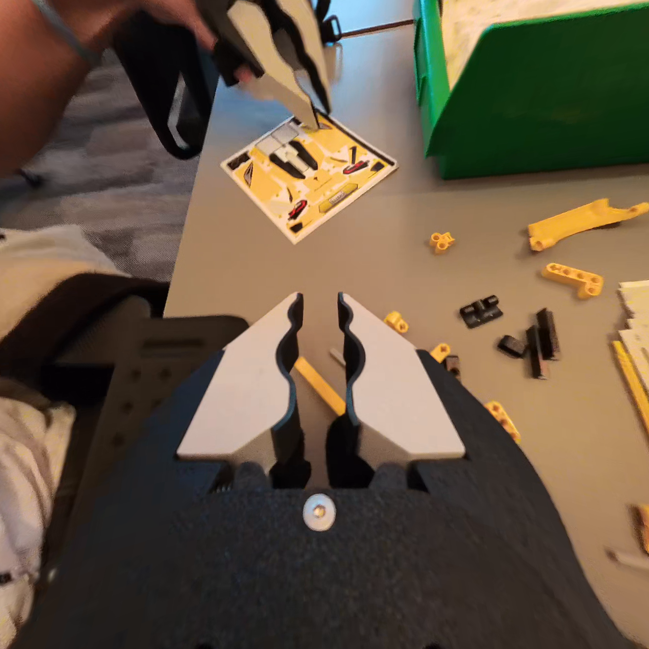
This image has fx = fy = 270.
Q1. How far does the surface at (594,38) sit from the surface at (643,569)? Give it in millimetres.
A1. Around 260 mm.

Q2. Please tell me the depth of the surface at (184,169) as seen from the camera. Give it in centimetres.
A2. Around 133 cm.

